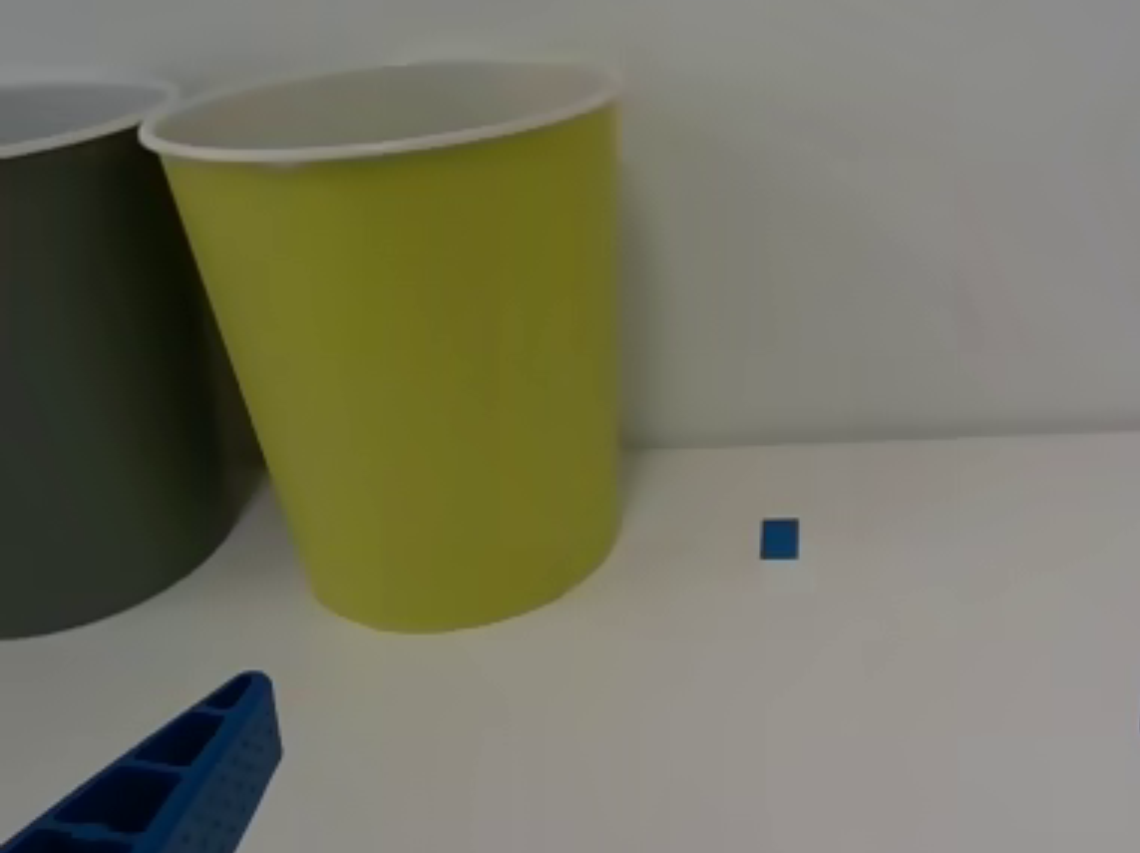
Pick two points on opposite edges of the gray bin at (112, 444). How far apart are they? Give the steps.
Real span: about 26.7 cm
Edges: (119, 82), (119, 609)
Span in the image = 609 - 82 = 527 px
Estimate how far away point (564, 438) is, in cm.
52.6
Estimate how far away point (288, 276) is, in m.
0.45
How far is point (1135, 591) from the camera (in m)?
0.54
